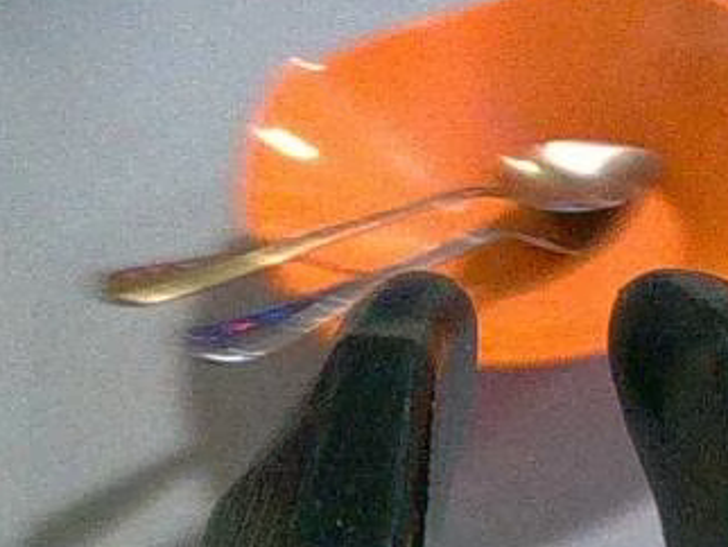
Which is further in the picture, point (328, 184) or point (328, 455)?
point (328, 184)

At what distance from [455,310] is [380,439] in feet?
0.09

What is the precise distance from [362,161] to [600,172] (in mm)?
86

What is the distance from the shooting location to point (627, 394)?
0.326ft

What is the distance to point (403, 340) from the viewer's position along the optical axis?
8.3cm

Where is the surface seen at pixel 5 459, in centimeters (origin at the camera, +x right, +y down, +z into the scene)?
(-12.2, 6.4, 33.8)

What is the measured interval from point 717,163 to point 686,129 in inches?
0.79

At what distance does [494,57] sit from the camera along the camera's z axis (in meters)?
0.35

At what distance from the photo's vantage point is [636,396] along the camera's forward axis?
9.7 centimetres

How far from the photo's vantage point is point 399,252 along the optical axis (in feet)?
1.01

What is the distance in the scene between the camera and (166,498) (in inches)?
12.09

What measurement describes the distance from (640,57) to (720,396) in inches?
11.43

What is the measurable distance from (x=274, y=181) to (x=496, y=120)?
93 millimetres

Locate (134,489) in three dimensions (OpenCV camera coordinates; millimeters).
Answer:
(-73, 70, 313)

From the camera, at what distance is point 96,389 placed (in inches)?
13.82

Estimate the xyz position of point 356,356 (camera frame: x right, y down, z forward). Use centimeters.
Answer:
(-0.1, 0.7, 8.1)

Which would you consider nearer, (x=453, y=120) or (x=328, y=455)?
(x=328, y=455)

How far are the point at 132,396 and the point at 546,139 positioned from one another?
0.18m

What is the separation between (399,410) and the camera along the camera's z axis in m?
0.07

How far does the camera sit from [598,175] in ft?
1.04

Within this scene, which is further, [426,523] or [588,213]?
[588,213]
